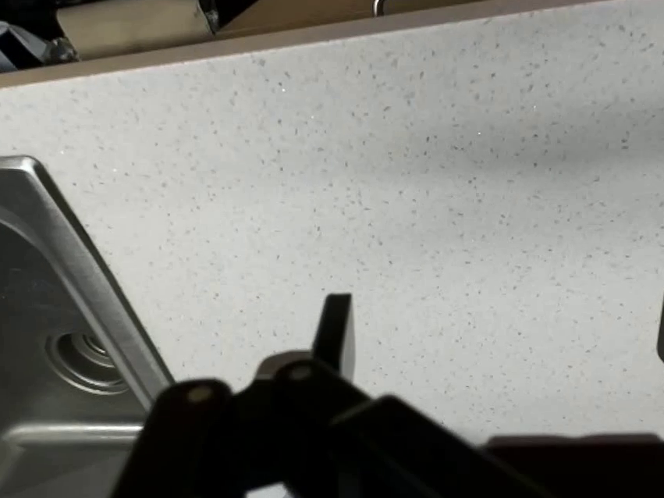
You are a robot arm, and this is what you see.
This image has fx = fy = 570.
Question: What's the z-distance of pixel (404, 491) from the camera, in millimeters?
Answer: 81 mm

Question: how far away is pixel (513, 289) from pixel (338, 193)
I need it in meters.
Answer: 0.127 m

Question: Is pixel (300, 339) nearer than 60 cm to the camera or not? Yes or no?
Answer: Yes

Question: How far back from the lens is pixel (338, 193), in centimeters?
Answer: 34.8 cm

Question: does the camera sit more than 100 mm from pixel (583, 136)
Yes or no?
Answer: Yes

